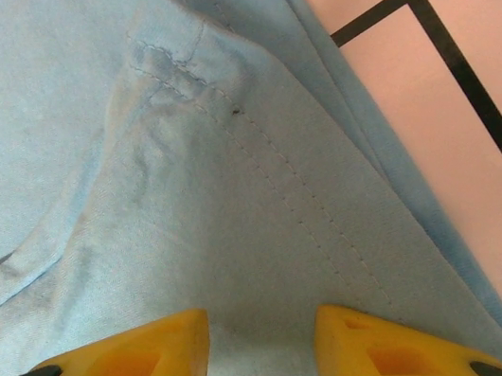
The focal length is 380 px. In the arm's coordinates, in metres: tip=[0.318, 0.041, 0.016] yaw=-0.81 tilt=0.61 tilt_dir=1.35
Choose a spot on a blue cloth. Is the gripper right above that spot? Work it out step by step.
Blue cloth: pixel (244, 188)
Spot straight below the gripper: (269, 319)
Gap right in the picture ≈ -0.006 m
Gap up in the picture ≈ 0.035 m
Picture right, in the arm's axes = (cos(yaw), sin(yaw)) = (cos(-0.81), sin(-0.81)) = (0.689, -0.724)
Picture up, in the arm's axes = (-sin(yaw), cos(yaw)) = (0.724, 0.689)
Move = gap right × picture right + gap up × picture up = -0.006 × (0.689, -0.724) + 0.035 × (0.724, 0.689) = (0.021, 0.028) m
New position = tip + move = (0.318, 0.041) + (0.021, 0.028) = (0.339, 0.069) m
Length of the move = √(0.021² + 0.028²) = 0.035 m
Lined up (within 0.02 m)? 0.035 ≥ 0.02, so no
